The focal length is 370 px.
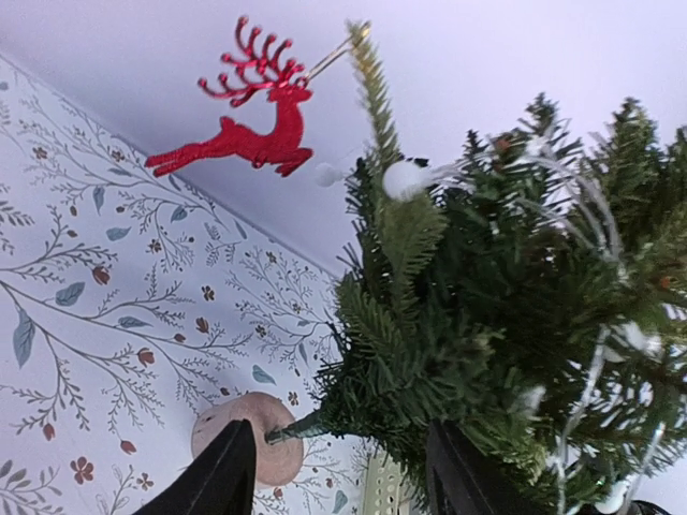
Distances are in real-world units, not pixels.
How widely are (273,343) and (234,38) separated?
329 mm

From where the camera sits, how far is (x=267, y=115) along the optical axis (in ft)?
1.29

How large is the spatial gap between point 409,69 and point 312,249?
0.31 meters

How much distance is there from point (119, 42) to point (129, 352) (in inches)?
11.80

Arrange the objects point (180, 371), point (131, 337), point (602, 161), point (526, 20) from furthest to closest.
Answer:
1. point (526, 20)
2. point (180, 371)
3. point (131, 337)
4. point (602, 161)

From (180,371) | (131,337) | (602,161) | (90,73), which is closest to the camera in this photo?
(602,161)

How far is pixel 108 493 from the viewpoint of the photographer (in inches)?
6.43

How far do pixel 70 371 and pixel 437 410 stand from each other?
0.23 metres

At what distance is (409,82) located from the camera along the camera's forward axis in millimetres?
402

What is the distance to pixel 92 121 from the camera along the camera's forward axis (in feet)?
1.02

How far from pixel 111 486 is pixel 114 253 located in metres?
0.19

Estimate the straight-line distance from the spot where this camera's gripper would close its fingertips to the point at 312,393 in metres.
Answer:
0.33

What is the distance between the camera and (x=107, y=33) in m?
0.27

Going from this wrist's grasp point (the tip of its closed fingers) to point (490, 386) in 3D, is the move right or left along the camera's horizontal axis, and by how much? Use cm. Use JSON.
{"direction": "right", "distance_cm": 5.4}

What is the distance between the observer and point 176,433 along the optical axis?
23.3 centimetres

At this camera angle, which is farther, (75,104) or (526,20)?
(526,20)

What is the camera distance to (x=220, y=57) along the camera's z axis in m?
0.33

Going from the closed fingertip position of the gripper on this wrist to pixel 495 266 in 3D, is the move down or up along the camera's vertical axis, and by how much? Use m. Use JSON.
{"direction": "up", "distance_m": 0.047}

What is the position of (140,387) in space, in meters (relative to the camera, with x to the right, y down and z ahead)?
(-0.148, 0.100, 0.230)

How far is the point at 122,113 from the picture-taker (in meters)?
0.34

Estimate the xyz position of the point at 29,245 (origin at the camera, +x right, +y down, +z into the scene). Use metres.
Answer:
(-0.228, -0.005, 0.202)

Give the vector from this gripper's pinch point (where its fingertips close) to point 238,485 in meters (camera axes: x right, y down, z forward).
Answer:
(-0.026, 0.008, -0.015)

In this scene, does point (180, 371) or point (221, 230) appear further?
point (221, 230)

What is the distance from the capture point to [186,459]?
0.743 feet

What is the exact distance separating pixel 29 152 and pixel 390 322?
0.32 metres

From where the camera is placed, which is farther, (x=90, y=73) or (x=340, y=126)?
(x=340, y=126)

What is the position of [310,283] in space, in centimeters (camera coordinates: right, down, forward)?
(-4.3, 4.6, 53.8)
